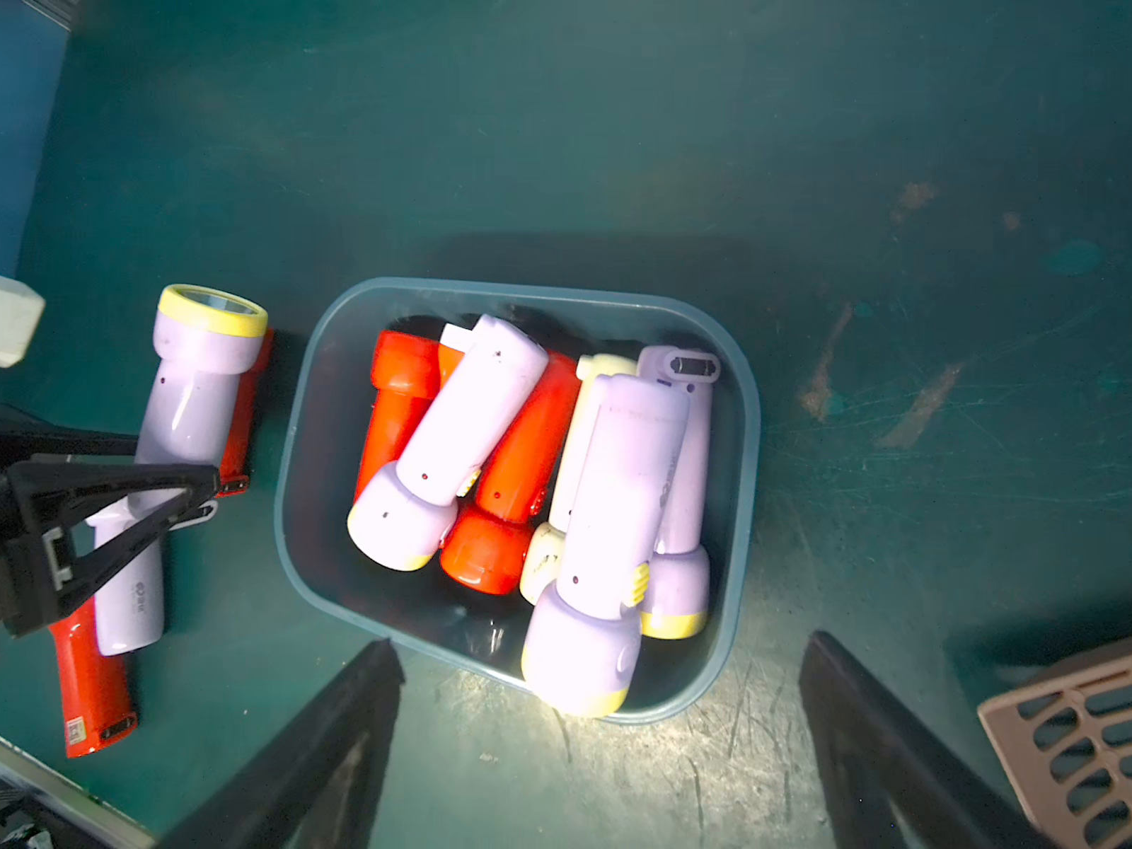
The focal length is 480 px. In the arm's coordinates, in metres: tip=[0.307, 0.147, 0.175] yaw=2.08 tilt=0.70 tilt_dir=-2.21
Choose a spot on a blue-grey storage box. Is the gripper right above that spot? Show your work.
Blue-grey storage box: at (417, 608)
Where the gripper would land: (684, 585)
Error right in the picture ≈ -0.134 m
Error up in the picture ≈ -0.018 m
Picture right, in the arm's axes = (cos(yaw), sin(yaw)) = (cos(2.08), sin(2.08)) = (-0.487, 0.873)
Picture up, in the arm's axes = (-sin(yaw), cos(yaw)) = (-0.873, -0.487)
Move = error right × picture right + error up × picture up = -0.134 × (-0.487, 0.873) + (-0.018) × (-0.873, -0.487) = (0.081, -0.108) m
Goal = tip + move = (0.307, 0.147) + (0.081, -0.108) = (0.388, 0.039) m
Length of the move = √(0.081² + (-0.108)²) = 0.135 m
Lined up (within 0.02 m)? 0.135 ≥ 0.02, so no
